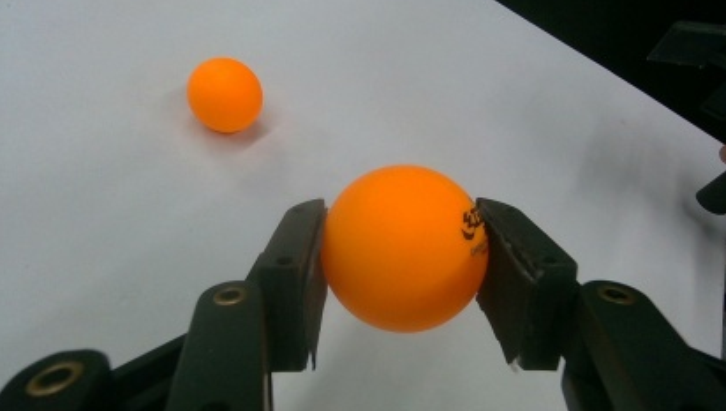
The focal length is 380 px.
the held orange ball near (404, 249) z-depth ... 6.7cm
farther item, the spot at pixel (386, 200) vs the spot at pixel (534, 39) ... the spot at pixel (534, 39)
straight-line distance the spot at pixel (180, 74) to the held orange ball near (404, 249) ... 22.9cm
